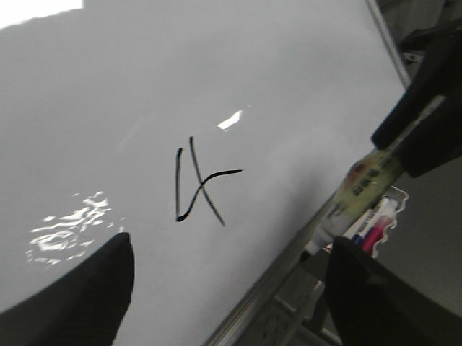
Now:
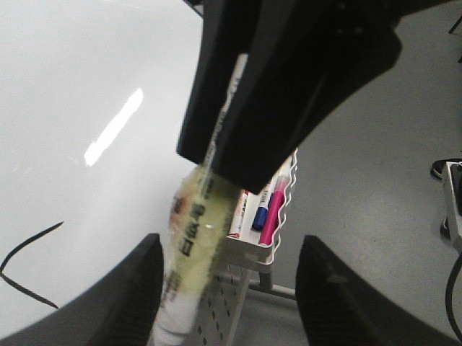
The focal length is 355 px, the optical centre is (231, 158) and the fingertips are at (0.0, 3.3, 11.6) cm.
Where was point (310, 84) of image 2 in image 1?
out of view
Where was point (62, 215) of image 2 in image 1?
[245, 166]
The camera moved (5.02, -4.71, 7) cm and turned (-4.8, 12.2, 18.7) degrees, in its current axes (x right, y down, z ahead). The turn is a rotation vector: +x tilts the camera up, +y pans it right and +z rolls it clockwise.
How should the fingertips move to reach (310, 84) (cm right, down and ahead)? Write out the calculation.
Same point in image 1: out of view, so can't triangulate
Depth by eye: about 12.0 cm
Right of the camera = (x - centre x) * depth / focal length = (310 - 231) * 12.0 / 355 = 2.7 cm
Down from the camera = (y - centre y) * depth / focal length = (84 - 158) * 12.0 / 355 = -2.5 cm
From the fingertips = (right, down, depth) - fingertips = (2.7, -2.5, 12.0) - (0.0, 3.3, 11.6) = (2.7, -5.8, 0.4) cm
Would closing now pinch that exact spot? no
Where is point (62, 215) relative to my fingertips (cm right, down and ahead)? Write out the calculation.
Same point in image 1: (245, 166)
Lens distortion: small
With the camera's turn undone = (245, 166) rotated by (4.8, -12.2, -18.7) degrees = (167, 144)
Disparity in x = 167 - 62 = 105 px
Pixels from centre = 167 - 231 = -64 px
Depth = (focal length * move right - pixels from centre * move ahead) / disparity = (355 * 5.02 - (-64) * 7) / 105 = (1782.1 - (-448)) / 105 = 2230.1 / 105 = 21.2 cm
Right of the camera = (x - centre x) * depth / focal length = (62 - 231) * 21.2 / 355 = -10.1 cm
Down from the camera = (y - centre y) * depth / focal length = (215 - 158) * 21.2 / 355 = 3.4 cm
From the fingertips = (right, down, depth) - fingertips = (-10.1, 3.4, 21.2) - (0.0, 3.3, 11.6) = (-10.1, 0.1, 9.6) cm
Would closing now pinch that exact spot? no
